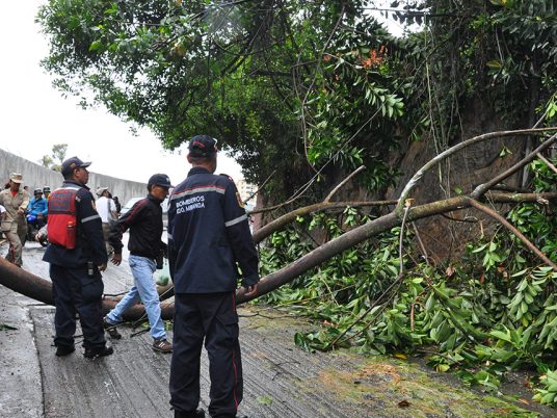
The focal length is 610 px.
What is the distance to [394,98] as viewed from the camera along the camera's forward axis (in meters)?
8.23

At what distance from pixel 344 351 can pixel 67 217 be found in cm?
303

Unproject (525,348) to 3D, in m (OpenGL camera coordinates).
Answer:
(2.28, -1.29, -5.51)

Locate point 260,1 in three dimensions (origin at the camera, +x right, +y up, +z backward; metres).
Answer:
(-0.28, 3.30, -9.73)

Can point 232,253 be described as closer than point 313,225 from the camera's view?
Yes

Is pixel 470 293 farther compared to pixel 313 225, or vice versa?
pixel 313 225

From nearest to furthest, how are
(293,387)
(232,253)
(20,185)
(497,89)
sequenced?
(232,253) < (293,387) < (497,89) < (20,185)

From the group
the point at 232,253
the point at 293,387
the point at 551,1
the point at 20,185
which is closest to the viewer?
the point at 232,253

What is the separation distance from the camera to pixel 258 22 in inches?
396

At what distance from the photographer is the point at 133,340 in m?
6.59

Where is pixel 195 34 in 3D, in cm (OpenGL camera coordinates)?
(-120, 255, -900)

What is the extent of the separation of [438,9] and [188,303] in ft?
20.1

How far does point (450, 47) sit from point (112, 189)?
33.3 meters

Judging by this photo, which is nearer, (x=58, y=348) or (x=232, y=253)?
(x=232, y=253)

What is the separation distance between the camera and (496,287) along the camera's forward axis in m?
6.74

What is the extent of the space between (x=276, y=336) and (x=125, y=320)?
1.76 meters

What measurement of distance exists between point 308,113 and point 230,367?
19.5 ft

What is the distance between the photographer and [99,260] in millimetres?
5925

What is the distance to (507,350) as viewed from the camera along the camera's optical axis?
563 cm

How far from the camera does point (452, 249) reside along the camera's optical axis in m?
8.77

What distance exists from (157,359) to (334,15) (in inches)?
230

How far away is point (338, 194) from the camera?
12924 mm

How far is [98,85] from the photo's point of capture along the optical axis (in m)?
17.1
